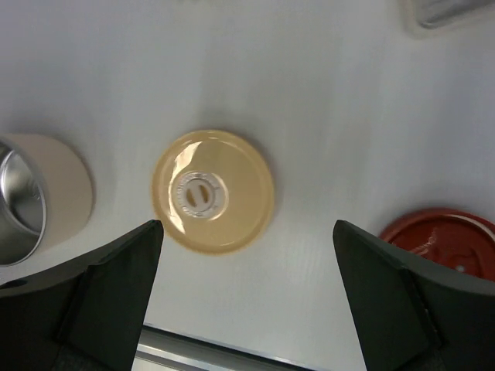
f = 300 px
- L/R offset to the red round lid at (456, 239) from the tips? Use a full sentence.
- The horizontal offset in the image from the tool tip to the red round lid at (456, 239) is 6.7 in right.
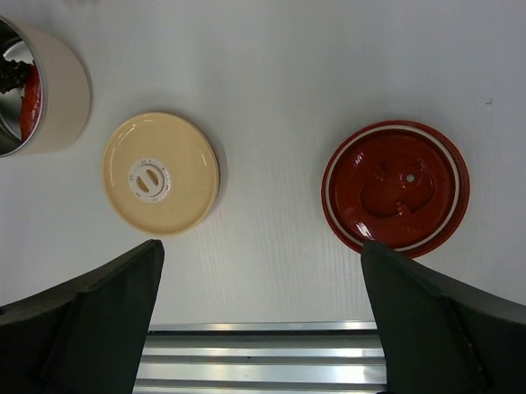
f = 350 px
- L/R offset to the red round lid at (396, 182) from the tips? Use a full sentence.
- The horizontal offset in the image from the tool tip to the red round lid at (396, 182) is 4.4 in right.
